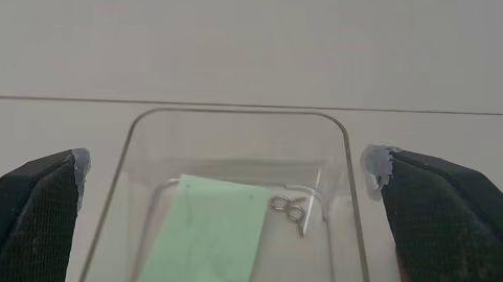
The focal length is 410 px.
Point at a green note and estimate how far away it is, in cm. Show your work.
Position in the image: (210, 231)
Endpoints: (160, 231), (256, 254)
Apparent size = sqrt((256 - 160)^2 + (254 - 231)^2) = 99 px
Real size ≈ 5.4 cm
Distance = focal length * real size / apparent size = 410 * 5.4 / 99 = 22.4 cm
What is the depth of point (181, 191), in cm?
25.1
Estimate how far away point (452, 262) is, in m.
0.072
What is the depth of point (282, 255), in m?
0.218
